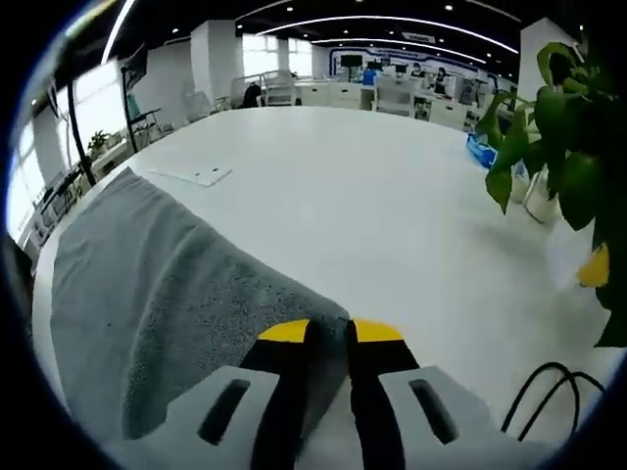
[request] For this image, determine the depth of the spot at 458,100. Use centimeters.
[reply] 199.6 cm
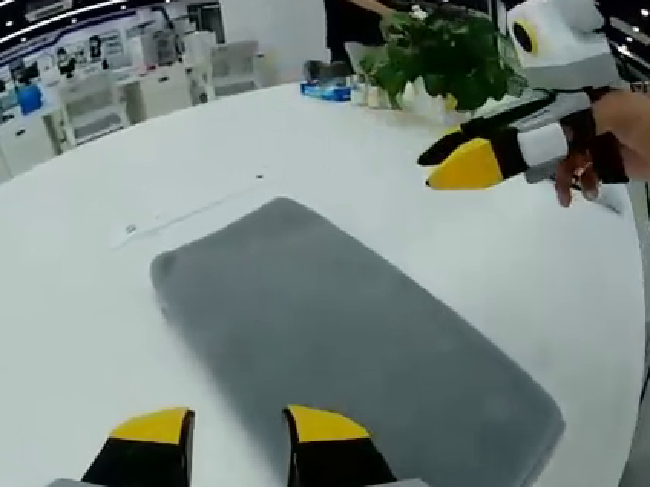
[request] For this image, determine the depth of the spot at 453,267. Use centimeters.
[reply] 33.0 cm
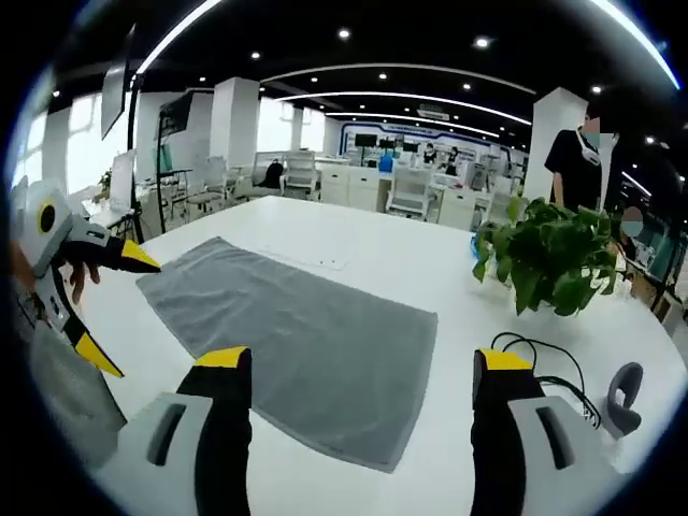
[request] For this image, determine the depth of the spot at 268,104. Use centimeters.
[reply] 477.9 cm
